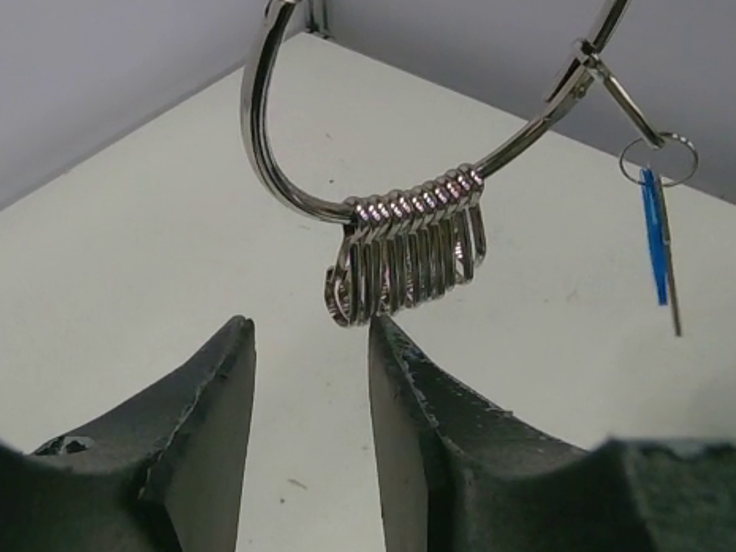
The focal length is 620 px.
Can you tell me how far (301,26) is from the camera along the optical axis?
91.7cm

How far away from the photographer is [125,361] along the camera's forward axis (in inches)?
20.84

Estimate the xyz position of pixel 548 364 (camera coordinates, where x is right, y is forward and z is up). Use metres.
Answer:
(0.147, 0.524, -0.072)

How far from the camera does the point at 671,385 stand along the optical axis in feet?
1.678

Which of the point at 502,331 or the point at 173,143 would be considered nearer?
the point at 502,331

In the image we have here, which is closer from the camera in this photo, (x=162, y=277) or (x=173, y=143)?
(x=162, y=277)

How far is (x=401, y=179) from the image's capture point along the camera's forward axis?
67.6cm

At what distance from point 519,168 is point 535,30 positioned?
0.181 meters

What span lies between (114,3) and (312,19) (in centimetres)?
33.3

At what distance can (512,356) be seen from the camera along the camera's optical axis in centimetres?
53.0

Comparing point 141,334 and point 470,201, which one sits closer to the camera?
point 470,201

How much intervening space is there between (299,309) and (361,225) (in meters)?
0.427

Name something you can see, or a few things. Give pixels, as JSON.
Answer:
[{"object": "ring", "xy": [280, 75]}]

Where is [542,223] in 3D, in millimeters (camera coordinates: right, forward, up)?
(171, 629, 52)

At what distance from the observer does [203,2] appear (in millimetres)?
768

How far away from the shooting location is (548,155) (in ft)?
2.282

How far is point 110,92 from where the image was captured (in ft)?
2.377

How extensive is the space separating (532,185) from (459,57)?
10.09 inches
